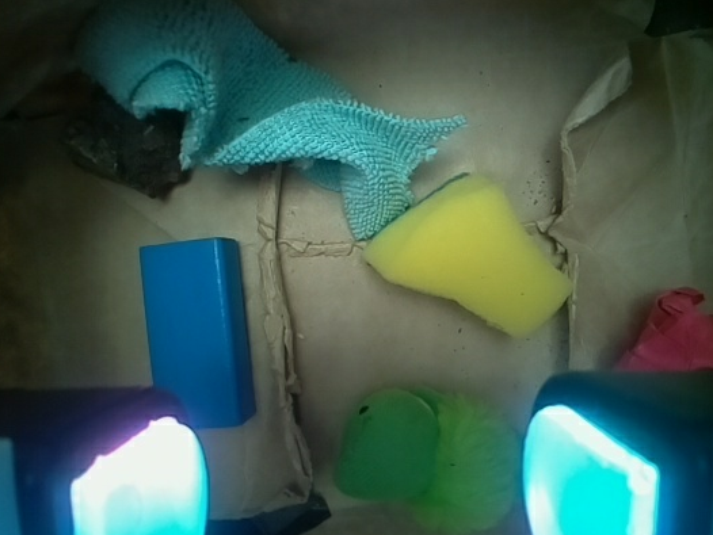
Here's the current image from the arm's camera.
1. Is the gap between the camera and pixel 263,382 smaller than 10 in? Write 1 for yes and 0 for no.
1
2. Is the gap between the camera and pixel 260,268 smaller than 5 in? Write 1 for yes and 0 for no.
0
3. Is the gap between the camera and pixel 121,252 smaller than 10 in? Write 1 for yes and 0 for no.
1
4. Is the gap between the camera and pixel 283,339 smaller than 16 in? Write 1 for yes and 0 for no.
1
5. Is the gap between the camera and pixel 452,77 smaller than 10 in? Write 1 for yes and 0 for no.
1
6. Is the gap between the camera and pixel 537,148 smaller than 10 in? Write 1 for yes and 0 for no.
1
